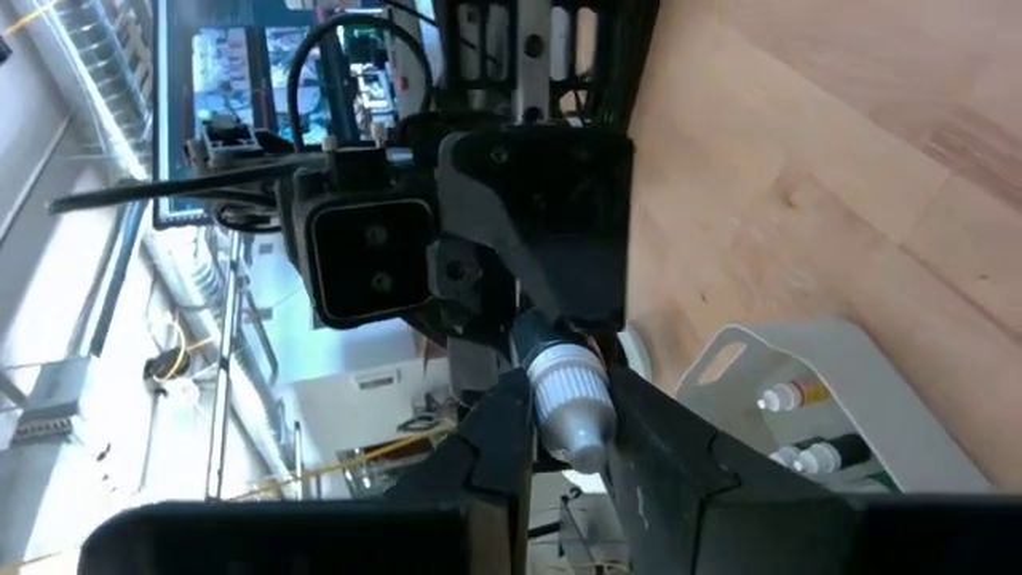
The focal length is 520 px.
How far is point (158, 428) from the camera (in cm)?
327.2
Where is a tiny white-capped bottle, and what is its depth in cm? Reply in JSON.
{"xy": [786, 396], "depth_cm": 34.7}
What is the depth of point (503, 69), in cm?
17.1
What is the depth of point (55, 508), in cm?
223.1
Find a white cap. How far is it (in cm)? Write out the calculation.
Position in the image: (818, 460)
Edge pixels: (797, 458), (840, 458)
Size in the image = 840 − 797 = 43 px
True size ≈ 2.6 cm
Distance from the camera = focal length × true size ÷ size in the image = 520 × 2.6 ÷ 43 = 31.4 cm
